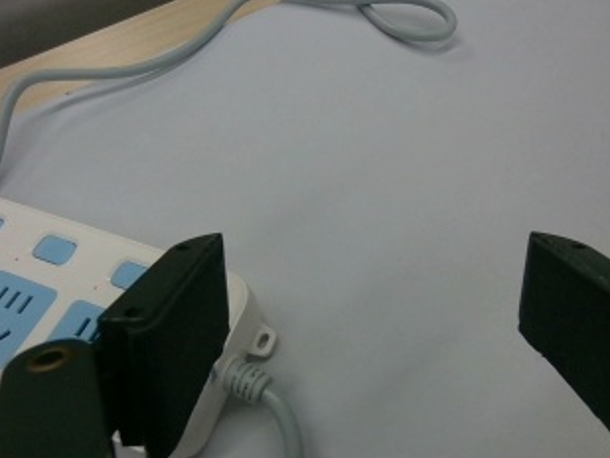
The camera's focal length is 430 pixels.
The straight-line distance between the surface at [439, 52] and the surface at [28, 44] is 68.4 inches.
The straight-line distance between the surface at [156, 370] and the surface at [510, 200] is 7.9 inches.
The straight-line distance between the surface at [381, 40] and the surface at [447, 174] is 5.0 inches.
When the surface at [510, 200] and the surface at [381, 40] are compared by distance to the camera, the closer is the surface at [510, 200].
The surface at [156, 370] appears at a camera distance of 2.8 inches.
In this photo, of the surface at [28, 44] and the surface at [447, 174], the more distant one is the surface at [28, 44].
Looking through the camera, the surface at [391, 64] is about 11.3 inches away.
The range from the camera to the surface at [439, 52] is 11.3 inches.
